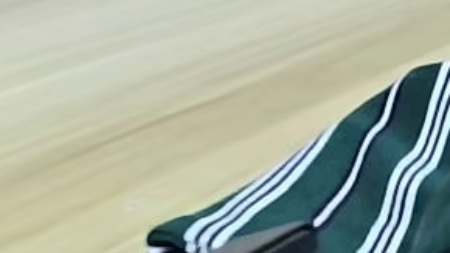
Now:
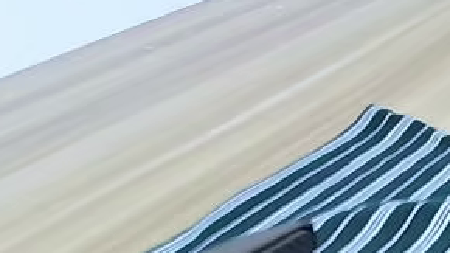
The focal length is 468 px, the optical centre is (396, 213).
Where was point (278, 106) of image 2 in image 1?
out of view
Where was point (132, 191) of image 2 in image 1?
out of view
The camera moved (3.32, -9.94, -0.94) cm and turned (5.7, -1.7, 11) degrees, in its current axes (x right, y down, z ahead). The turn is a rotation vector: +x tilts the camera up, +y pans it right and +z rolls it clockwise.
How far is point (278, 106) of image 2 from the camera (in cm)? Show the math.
Match in image 1: out of view, so can't triangulate
Depth ~ 37.7 cm
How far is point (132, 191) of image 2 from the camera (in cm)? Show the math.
Match in image 1: out of view, so can't triangulate
Depth ~ 31.8 cm
